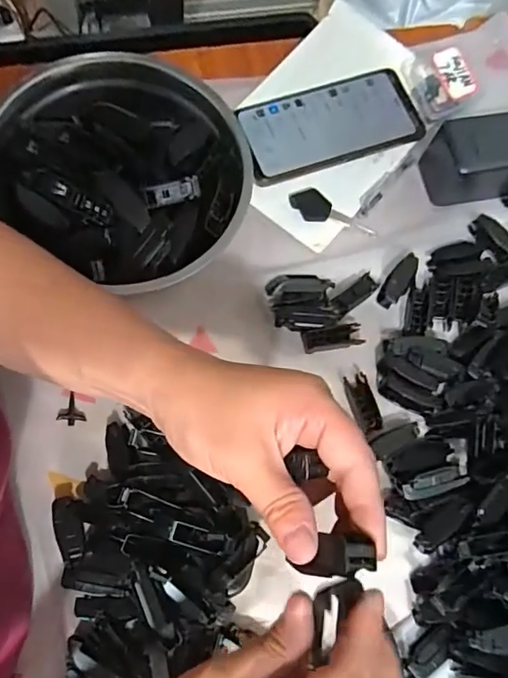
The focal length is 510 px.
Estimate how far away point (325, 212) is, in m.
0.45
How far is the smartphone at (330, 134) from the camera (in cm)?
46.4
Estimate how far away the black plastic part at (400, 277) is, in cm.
42.9
